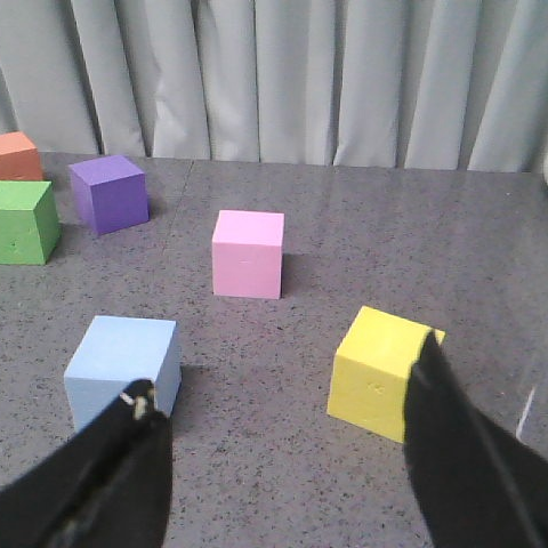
[request] How far should you strafe to line up with the yellow cube, in millimeters? Leave out the unit. Positive means right.
[reply] 67
[request] What's the z-distance of the yellow cube from the camera, in millimeters? Leave out the unit.
[reply] 379
